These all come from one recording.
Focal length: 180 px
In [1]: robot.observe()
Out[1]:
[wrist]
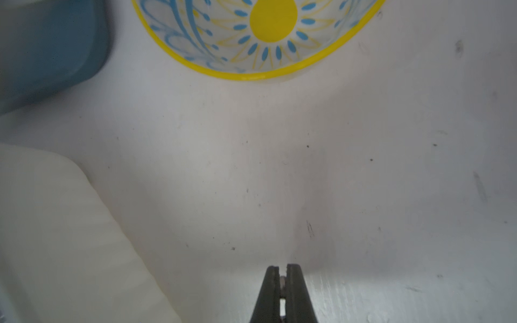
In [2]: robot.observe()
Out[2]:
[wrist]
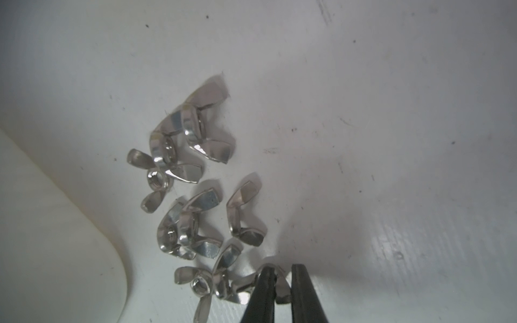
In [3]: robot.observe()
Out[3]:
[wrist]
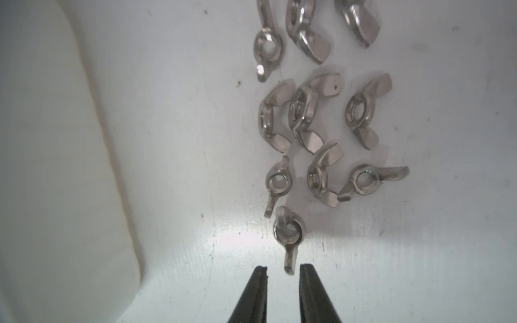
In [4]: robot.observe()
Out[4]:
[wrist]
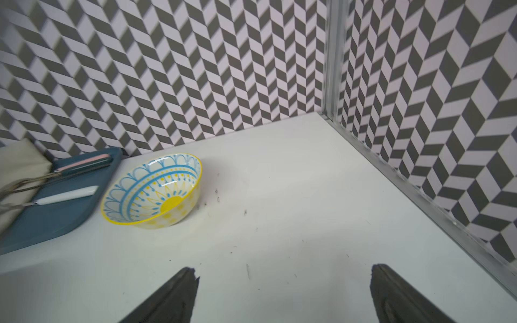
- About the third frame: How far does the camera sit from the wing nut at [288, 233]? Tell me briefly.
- Maybe 11.2 centimetres.
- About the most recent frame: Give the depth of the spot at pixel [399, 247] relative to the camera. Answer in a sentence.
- That's 20.3 centimetres.
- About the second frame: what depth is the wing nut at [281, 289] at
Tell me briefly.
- About 9.4 centimetres.
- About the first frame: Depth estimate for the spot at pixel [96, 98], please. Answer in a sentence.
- It's 14.3 centimetres away.
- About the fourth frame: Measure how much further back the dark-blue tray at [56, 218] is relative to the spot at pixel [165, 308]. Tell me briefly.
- 21.2 centimetres farther.
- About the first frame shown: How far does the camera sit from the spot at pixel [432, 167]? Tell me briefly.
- Roughly 10.5 centimetres.
